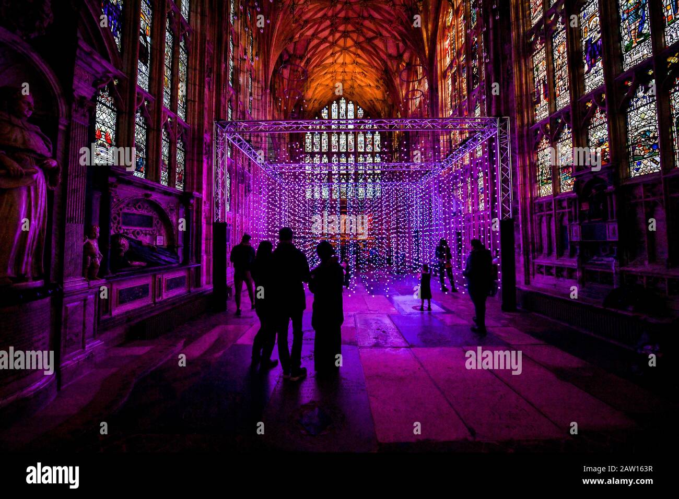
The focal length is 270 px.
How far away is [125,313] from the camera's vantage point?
4.83 metres

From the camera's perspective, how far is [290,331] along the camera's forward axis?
5.36m

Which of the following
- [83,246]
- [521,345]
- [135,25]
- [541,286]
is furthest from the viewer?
[541,286]

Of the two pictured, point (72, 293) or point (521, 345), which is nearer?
point (72, 293)

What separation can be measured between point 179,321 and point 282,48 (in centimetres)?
1935

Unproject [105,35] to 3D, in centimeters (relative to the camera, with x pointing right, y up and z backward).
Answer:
(-318, 291, -366)

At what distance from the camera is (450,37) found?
14.0m

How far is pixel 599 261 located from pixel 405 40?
778 inches

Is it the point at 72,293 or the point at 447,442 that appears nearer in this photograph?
the point at 447,442

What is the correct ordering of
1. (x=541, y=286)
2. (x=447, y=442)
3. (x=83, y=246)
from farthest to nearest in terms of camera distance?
(x=541, y=286), (x=83, y=246), (x=447, y=442)

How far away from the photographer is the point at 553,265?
6992 mm

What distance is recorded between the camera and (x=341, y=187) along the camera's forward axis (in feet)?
76.7

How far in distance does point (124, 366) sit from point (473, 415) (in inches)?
175

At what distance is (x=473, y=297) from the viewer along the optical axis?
16.4ft

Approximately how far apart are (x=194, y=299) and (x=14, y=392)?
3.90m

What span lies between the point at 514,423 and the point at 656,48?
6.80 metres

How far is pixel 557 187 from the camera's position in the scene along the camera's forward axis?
699cm

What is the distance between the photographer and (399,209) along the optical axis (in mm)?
18109

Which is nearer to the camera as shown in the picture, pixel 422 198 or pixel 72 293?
pixel 72 293

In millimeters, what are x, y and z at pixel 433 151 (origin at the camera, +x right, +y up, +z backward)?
(4776, 4989, -13727)

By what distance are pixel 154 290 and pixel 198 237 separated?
2455 mm

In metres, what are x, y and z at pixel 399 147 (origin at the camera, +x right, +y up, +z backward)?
(5.43, 9.28, -24.48)

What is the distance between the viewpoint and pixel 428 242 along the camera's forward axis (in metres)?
15.1
